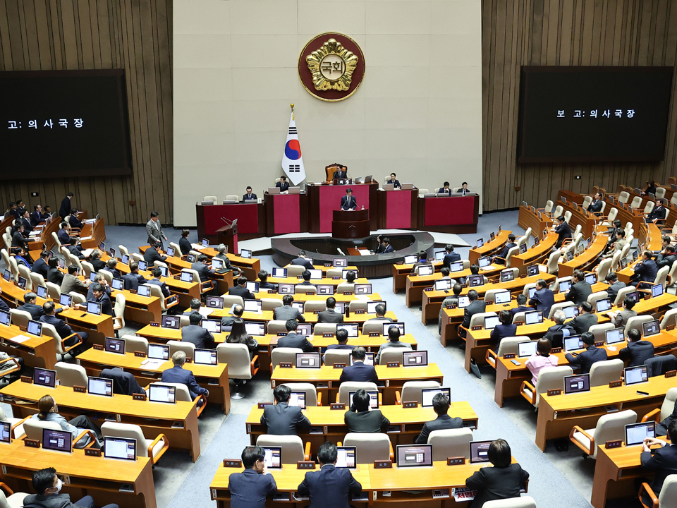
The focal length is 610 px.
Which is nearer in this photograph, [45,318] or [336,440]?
[336,440]

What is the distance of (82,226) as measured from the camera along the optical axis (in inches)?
652

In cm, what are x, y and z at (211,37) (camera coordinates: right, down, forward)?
(-382, -651, 1818)

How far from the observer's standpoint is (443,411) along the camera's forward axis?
5932mm

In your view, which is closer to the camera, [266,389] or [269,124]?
[266,389]

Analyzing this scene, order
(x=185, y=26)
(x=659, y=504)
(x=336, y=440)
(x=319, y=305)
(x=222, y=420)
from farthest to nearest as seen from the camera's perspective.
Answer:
(x=185, y=26) > (x=319, y=305) > (x=222, y=420) > (x=336, y=440) > (x=659, y=504)

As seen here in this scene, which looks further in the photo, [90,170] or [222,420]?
[90,170]

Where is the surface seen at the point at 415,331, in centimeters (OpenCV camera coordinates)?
(137, 139, 1090)

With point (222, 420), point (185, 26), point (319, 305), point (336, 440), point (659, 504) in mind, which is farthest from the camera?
point (185, 26)

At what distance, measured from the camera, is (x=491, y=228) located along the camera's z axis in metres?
19.4

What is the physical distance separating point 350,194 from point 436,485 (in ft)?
41.8

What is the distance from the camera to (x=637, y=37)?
2088 cm

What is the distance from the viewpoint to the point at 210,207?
686 inches

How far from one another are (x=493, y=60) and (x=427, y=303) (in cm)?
1208

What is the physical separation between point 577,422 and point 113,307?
7.46 meters

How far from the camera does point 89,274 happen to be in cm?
1183

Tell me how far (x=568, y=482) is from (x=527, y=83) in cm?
1631

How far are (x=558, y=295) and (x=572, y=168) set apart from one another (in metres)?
12.5

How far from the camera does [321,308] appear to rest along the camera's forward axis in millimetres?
10239

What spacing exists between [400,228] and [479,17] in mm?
7164

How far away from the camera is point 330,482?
5.00 meters

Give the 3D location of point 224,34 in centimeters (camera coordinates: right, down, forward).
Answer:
(-343, -660, 1825)

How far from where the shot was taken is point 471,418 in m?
6.31
